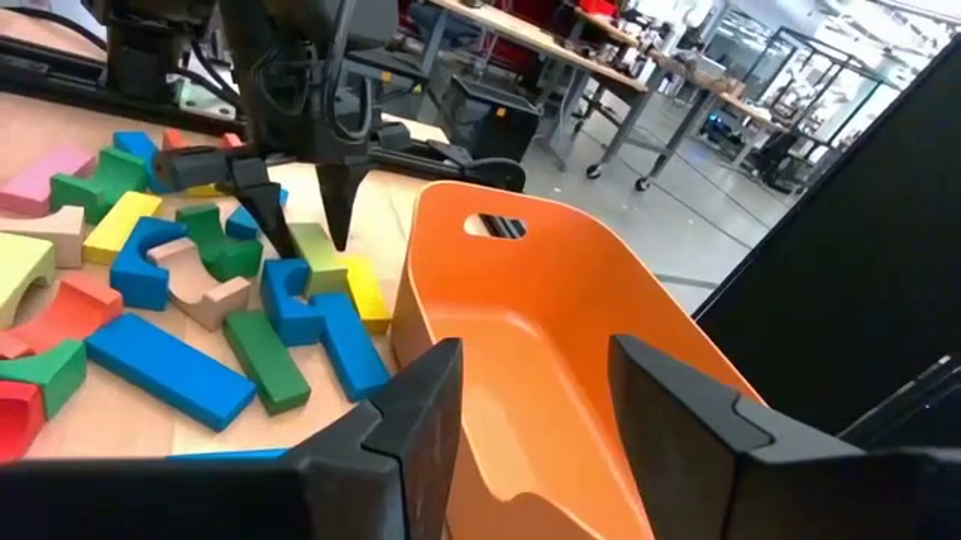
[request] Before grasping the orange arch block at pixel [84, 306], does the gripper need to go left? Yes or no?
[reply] Yes
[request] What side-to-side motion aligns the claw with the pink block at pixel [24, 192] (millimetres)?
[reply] 315 millimetres to the left, roughly.
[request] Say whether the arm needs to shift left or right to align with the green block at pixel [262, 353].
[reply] left
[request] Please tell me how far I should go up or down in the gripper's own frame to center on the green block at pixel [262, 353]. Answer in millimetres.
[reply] In the tool frame, the vertical correction needed to align with the green block at pixel [262, 353] is 97 millimetres down.
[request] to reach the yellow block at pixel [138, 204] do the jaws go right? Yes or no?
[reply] No
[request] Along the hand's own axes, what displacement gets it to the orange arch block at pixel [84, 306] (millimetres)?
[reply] Move 230 millimetres to the left, 55 millimetres down and 145 millimetres forward.
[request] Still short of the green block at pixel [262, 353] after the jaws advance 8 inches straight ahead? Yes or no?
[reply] No
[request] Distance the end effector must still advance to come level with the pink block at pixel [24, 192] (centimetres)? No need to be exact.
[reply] Still 22 centimetres.
